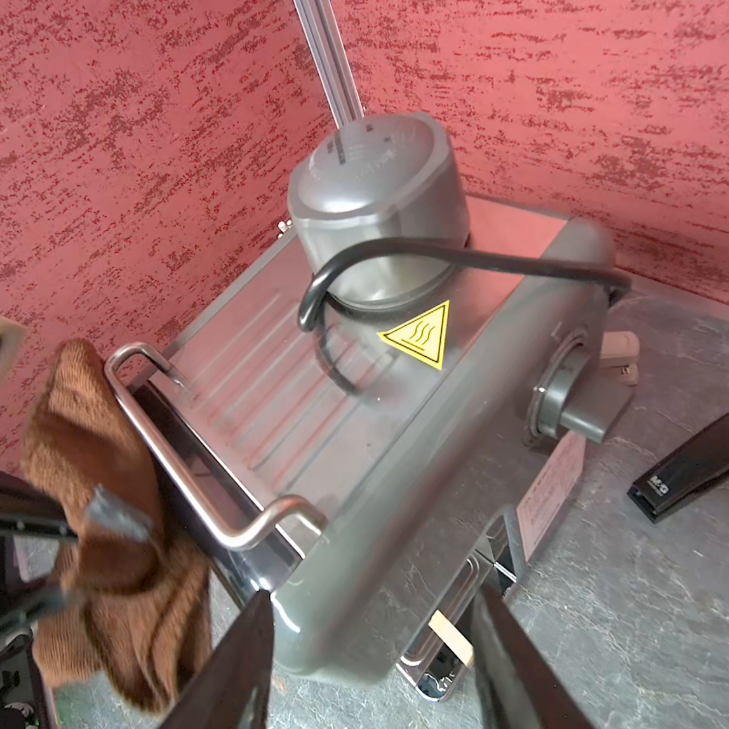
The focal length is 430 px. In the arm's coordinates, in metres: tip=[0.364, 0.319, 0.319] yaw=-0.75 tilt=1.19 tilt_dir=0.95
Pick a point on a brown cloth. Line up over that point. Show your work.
Brown cloth: pixel (134, 625)
Spot straight below the gripper: (498, 722)
Gap right in the image ≈ -0.132 m
Gap up in the image ≈ 0.020 m
Image right, in the arm's axes = (cos(yaw), sin(yaw)) = (cos(-0.75), sin(-0.75)) = (0.732, -0.682)
Image up, in the arm's axes = (-sin(yaw), cos(yaw)) = (0.682, 0.732)
Move = gap right × image right + gap up × image up = -0.132 × (0.732, -0.682) + 0.020 × (0.682, 0.732) = (-0.083, 0.105) m
New position = tip + move = (0.364, 0.319) + (-0.083, 0.105) = (0.281, 0.424) m
Distance to move = √((-0.083)² + 0.105²) = 0.134 m
Lined up before moving (within 0.02 m)? 0.134 ≥ 0.02, so no
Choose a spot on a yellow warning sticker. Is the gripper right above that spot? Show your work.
Yellow warning sticker: pixel (418, 337)
Spot straight below the gripper: (498, 722)
Gap right in the image ≈ 0.013 m (measured parallel to the ground, though from here the point appears left of the landing spot)
Gap up in the image ≈ 0.100 m
Image right, in the arm's axes = (cos(yaw), sin(yaw)) = (cos(-0.75), sin(-0.75)) = (0.732, -0.682)
Image up, in the arm's axes = (-sin(yaw), cos(yaw)) = (0.682, 0.732)
Move = gap right × image right + gap up × image up = 0.013 × (0.732, -0.682) + 0.100 × (0.682, 0.732) = (0.078, 0.064) m
New position = tip + move = (0.364, 0.319) + (0.078, 0.064) = (0.442, 0.383) m
Distance to move = √(0.078² + 0.064²) = 0.101 m
Lined up (within 0.02 m)? 0.101 ≥ 0.02, so no
